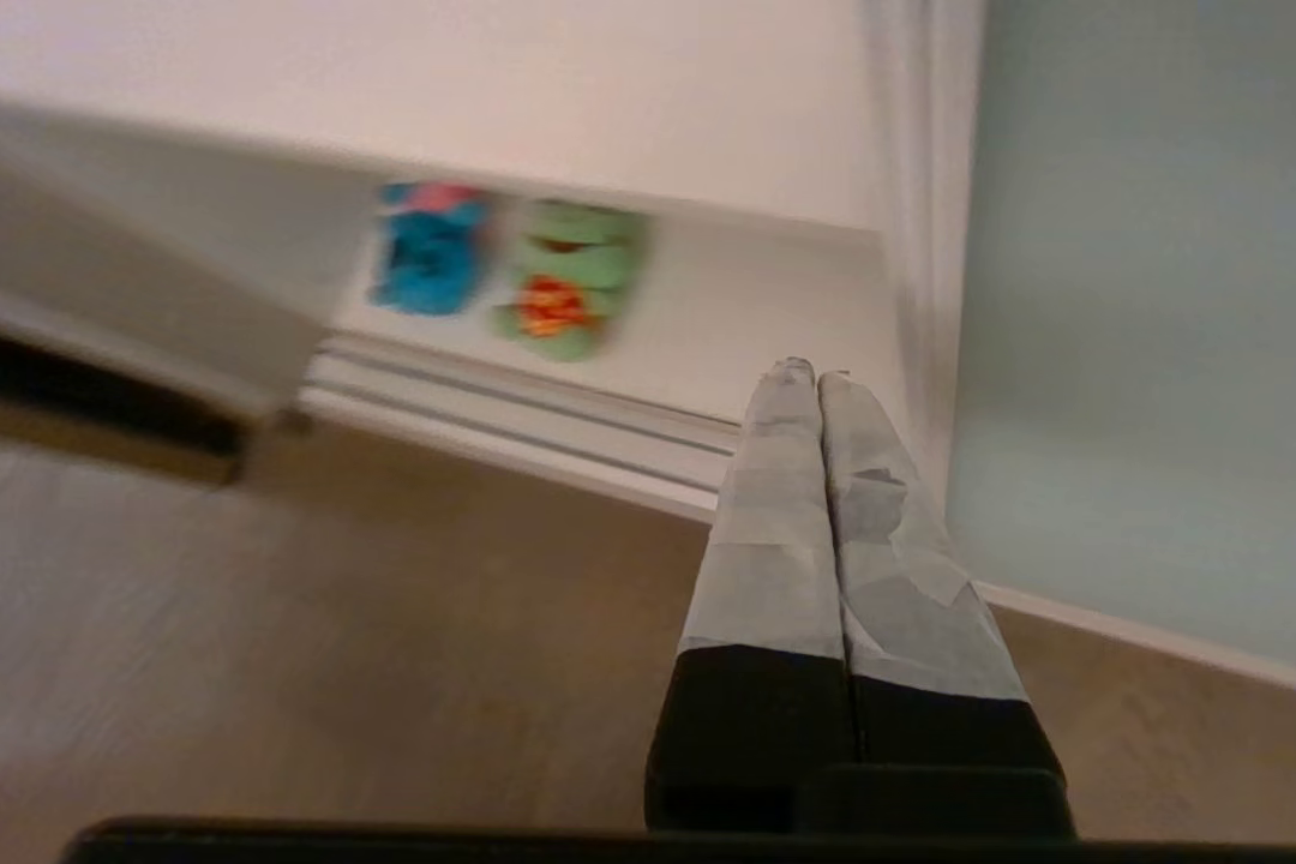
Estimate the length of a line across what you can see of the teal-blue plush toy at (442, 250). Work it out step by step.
Physical size ≈ 10.7 cm
Edges: (389, 245), (484, 255)
Size in pixels = √((484 - 389)² + (255 - 245)²) = 96 px
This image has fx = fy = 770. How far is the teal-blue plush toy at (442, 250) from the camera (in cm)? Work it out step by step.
Distance from the camera = focal length · physical size / size in pixels = 770 · 10.7 / 96 = 85.8 cm
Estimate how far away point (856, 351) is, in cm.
82.6
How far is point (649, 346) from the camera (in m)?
0.882
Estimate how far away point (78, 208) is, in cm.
70.7
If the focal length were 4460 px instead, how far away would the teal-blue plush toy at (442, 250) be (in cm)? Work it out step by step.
Distance from the camera = focal length · physical size / size in pixels = 4460 · 10.7 / 96 = 497.1 cm
